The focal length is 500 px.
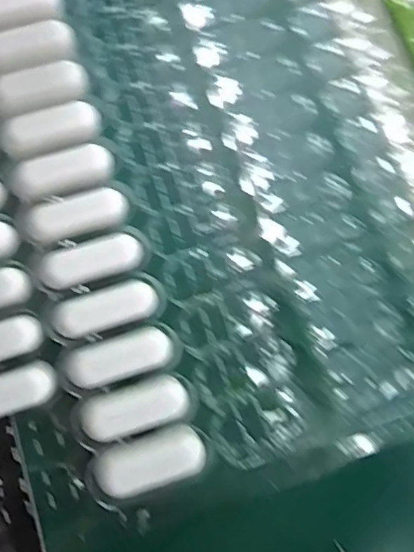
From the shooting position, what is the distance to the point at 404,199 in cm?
37.6

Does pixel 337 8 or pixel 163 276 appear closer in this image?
pixel 163 276

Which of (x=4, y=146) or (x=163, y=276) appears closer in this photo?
(x=4, y=146)

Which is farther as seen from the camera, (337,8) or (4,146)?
(337,8)

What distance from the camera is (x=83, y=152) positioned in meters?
0.309

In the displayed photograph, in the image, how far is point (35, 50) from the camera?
30.7cm

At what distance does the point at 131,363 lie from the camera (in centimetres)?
31.1

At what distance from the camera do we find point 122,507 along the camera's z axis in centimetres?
30.1

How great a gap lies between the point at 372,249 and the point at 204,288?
116 mm

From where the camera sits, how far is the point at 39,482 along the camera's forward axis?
31.2 cm

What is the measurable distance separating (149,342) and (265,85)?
0.657 ft

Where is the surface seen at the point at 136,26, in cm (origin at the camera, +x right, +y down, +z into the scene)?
(-5.3, -18.5, 35.2)

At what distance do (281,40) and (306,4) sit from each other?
33 millimetres

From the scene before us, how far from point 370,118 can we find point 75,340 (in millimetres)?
256

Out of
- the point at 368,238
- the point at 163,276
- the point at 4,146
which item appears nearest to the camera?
the point at 4,146

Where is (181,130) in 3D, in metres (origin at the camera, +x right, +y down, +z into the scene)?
(-0.019, -0.104, 0.350)

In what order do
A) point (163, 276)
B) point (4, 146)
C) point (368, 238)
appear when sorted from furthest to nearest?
point (368, 238) > point (163, 276) > point (4, 146)

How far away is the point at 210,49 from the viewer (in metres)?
0.357

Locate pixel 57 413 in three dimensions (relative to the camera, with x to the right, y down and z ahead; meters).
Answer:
(-0.095, 0.085, 0.317)

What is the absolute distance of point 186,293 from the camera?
0.342m

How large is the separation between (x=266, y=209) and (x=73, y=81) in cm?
15.8

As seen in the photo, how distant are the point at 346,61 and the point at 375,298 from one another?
0.168 meters

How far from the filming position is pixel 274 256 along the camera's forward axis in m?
0.358
